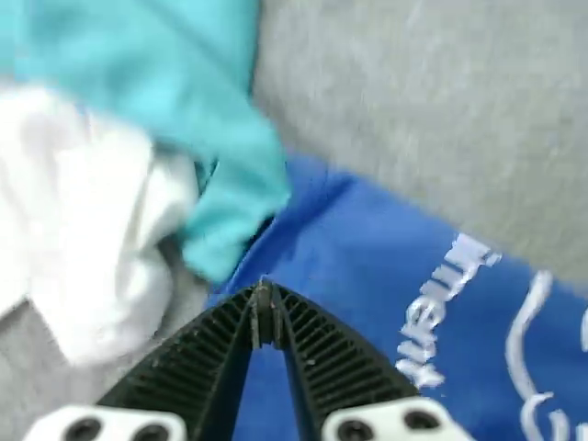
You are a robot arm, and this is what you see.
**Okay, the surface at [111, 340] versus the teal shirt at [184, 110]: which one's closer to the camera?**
the teal shirt at [184, 110]

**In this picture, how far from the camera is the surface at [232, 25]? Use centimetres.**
approx. 15.3 cm

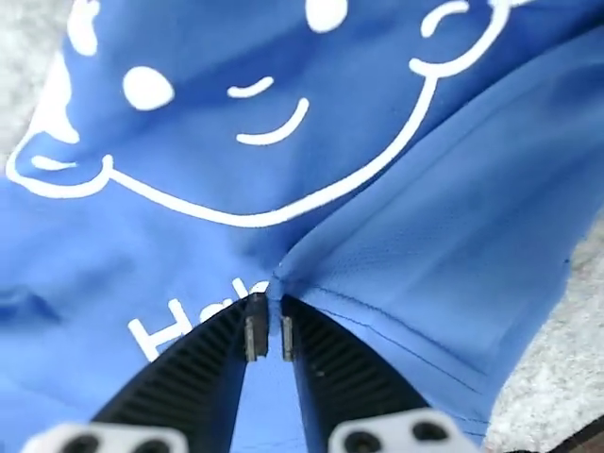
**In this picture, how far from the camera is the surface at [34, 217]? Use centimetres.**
approx. 11.4 cm

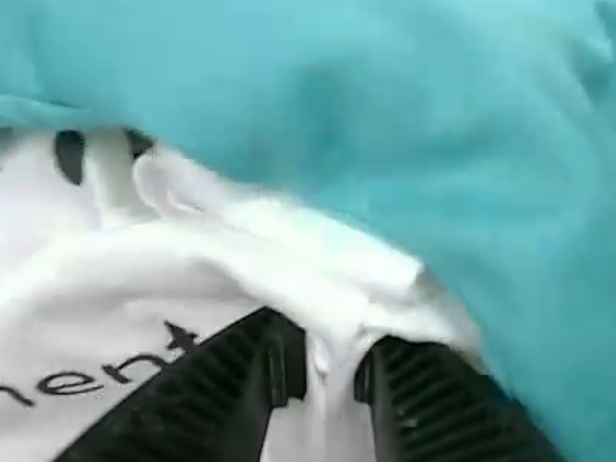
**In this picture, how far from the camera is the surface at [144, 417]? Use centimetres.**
approx. 9.7 cm

